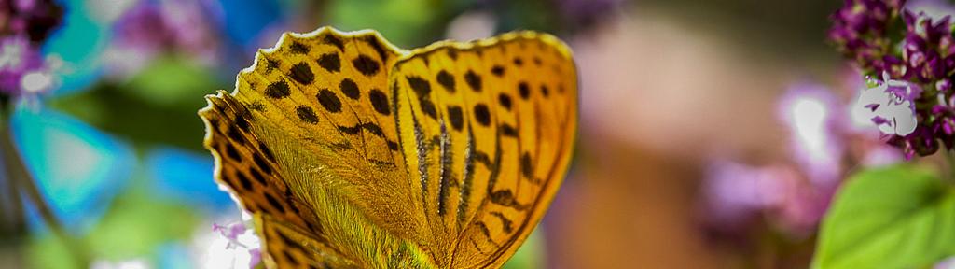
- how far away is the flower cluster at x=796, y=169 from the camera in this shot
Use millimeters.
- 236 mm
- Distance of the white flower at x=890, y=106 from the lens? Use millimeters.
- 159 mm
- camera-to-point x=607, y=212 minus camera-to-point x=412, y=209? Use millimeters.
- 198 mm
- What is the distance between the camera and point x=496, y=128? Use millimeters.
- 152 mm
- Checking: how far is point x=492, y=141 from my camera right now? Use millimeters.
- 152 mm
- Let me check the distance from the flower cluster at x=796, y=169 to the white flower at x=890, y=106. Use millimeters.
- 78 mm
